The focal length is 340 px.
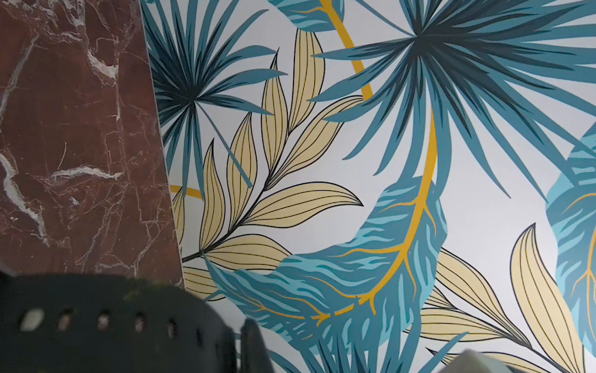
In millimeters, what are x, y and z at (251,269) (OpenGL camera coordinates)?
(-98, -151, -695)

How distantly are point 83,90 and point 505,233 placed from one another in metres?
0.653

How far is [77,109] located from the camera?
393 millimetres

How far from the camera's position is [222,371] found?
0.238ft

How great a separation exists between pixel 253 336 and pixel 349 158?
1.790 ft

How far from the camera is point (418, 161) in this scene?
0.607 meters

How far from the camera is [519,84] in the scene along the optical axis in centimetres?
56.6

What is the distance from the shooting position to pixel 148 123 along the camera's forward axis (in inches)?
21.88

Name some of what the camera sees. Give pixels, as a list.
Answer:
- black watch (84,325)

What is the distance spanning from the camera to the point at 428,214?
24.47 inches

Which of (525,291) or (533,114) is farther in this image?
(525,291)

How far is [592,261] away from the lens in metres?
0.601

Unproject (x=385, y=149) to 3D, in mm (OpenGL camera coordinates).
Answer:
(139, 61, -610)

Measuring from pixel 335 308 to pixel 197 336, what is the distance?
64.4cm

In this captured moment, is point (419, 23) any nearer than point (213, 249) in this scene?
Yes

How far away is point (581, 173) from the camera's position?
57.9 cm

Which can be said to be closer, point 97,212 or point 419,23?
point 97,212

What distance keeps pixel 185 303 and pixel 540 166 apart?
63.7cm
